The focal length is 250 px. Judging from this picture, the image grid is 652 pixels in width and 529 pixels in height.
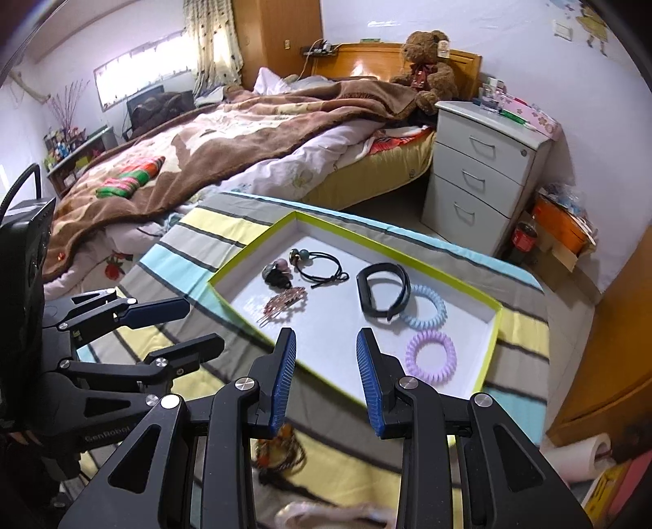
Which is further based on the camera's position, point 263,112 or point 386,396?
point 263,112

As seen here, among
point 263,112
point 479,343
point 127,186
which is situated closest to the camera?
point 479,343

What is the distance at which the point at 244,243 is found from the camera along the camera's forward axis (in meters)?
0.34

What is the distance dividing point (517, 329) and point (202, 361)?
0.31 m

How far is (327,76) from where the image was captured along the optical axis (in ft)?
5.13

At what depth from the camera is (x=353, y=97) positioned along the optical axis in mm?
876

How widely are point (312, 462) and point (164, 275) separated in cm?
30.4

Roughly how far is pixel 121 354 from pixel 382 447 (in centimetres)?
31.3

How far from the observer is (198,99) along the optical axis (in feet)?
5.97

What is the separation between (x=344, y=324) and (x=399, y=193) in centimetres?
115.9

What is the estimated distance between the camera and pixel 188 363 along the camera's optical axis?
0.12 metres

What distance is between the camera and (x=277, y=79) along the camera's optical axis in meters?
1.47

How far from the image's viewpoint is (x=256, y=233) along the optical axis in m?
0.35

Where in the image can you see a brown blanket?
(228,134)

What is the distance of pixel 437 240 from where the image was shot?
317mm

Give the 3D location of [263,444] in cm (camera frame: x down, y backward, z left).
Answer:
(14.1, -16.7, 5.0)

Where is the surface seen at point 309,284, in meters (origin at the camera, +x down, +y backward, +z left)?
(0.013, -0.280, 0.016)

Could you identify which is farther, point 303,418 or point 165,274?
point 165,274
